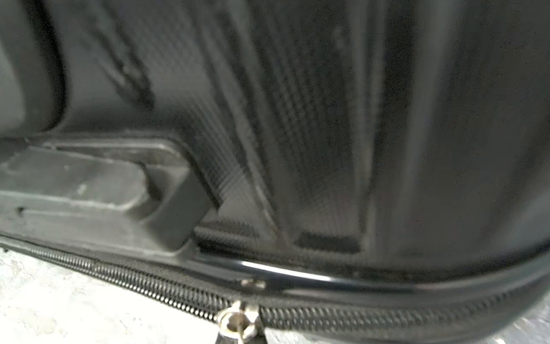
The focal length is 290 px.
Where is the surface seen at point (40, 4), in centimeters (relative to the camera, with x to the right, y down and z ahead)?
(-4.0, -2.7, 4.6)

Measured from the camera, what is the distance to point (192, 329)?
0.606 ft

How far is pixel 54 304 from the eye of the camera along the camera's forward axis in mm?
214

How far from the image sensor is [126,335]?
18.9cm

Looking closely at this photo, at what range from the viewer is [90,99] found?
5.5 centimetres

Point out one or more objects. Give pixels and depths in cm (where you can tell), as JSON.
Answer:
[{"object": "zipper slider", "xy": [236, 321], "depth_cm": 8.8}, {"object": "zipper track", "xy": [413, 321]}]

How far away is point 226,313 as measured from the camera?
90 millimetres

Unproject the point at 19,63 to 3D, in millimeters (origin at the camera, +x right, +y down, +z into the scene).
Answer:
(-48, -19, 50)

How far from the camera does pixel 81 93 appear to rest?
5.4 cm

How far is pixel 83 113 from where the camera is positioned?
2.25 inches

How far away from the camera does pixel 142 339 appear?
0.608ft
